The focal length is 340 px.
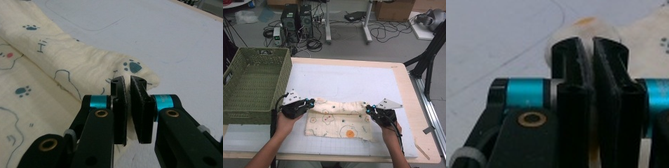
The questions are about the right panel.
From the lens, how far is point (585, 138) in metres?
0.083

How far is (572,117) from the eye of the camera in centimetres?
8.2

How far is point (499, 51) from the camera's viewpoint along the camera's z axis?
8.88 inches

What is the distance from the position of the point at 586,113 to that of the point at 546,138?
19 millimetres

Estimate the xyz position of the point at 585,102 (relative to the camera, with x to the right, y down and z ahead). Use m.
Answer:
(0.007, 0.004, 0.081)

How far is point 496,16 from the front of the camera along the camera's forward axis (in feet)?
0.822

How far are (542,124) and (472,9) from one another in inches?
8.04

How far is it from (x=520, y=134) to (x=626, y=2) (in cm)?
23.3

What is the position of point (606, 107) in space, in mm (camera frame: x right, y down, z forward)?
(12, 6, 86)

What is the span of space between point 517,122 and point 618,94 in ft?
0.081

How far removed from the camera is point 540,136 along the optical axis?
0.219 feet

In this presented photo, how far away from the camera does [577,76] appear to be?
3.50 inches

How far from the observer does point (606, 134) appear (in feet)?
0.286

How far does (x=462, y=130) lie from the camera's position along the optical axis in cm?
18.3

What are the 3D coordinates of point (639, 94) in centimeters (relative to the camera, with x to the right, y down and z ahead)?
(1.9, 0.2, 7.8)

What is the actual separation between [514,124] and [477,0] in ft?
0.701

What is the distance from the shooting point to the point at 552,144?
6.5 cm
